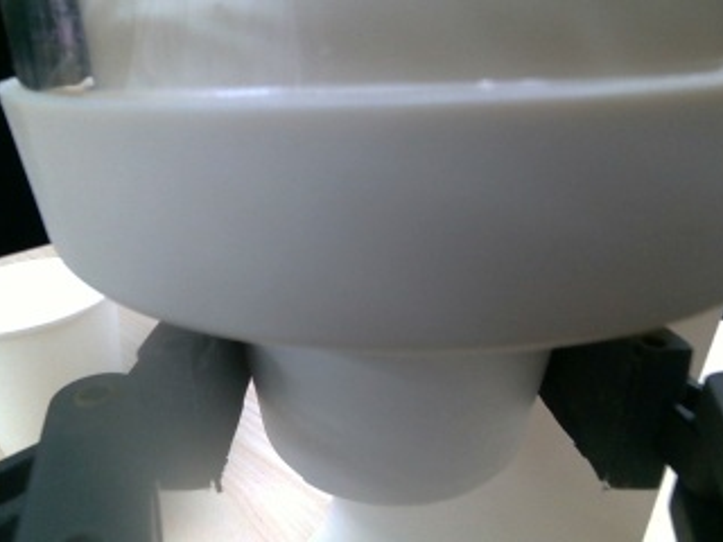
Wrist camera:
Input: Does the spot @ (x=410, y=213) or the surface at (x=312, y=506) sit farther from the camera?
Output: the surface at (x=312, y=506)
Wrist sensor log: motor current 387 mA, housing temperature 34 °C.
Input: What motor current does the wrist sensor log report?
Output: The log reports a motor current of 387 mA.
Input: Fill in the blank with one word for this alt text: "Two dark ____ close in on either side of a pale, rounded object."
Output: Fingers
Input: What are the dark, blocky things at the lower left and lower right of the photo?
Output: They are the fingers of the robot's gripper.
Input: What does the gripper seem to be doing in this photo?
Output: It seems to be gripping a pale object by its narrower lower part.
